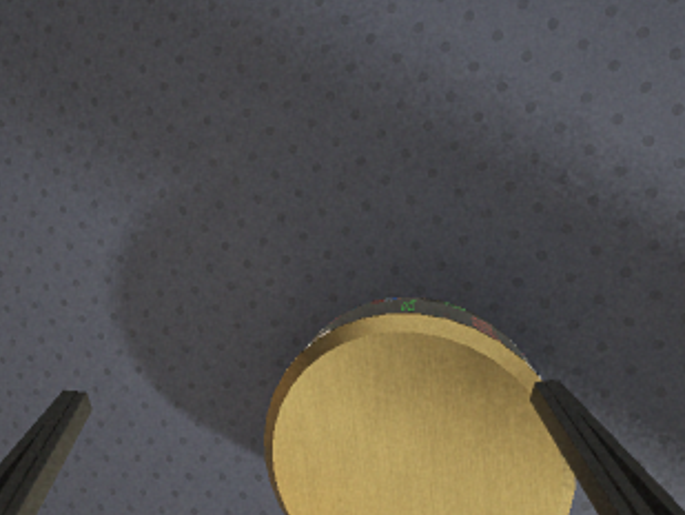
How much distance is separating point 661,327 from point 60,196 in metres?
0.213

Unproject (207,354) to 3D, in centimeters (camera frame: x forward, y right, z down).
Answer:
(17.2, -5.2, 3.7)

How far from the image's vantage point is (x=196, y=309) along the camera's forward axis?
0.171 meters

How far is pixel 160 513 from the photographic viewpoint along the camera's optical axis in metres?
0.182

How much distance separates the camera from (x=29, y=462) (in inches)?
2.53

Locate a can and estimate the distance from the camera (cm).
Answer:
(417,451), 12.6 cm

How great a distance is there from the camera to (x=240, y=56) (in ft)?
0.525

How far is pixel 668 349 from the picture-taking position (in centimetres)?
14.7

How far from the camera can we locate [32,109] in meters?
0.175

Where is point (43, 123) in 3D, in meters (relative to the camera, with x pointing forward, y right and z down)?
(0.175, -0.118, -0.052)

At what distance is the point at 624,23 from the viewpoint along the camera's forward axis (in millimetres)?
142

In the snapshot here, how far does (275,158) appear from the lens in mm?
161
